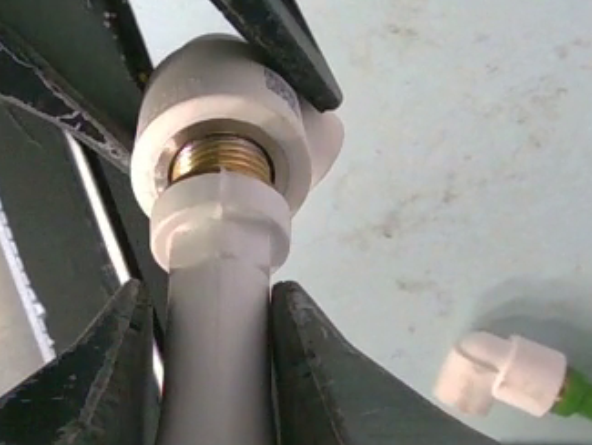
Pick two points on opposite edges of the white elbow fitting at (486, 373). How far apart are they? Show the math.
Real size ≈ 6.2 cm
Opposite edges: (442, 369), (561, 382)
Size in the image = sqrt((561 - 442)^2 + (382 - 369)^2) = 120 px
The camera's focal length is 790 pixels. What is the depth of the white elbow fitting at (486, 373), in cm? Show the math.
Distance = focal length * real size / size in the image = 790 * 6.2 / 120 = 40.8 cm
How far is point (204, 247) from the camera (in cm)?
14.4
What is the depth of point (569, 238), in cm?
44.2
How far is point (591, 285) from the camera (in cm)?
44.1
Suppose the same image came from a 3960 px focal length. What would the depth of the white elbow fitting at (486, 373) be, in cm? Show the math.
Distance = focal length * real size / size in the image = 3960 * 6.2 / 120 = 204.6 cm
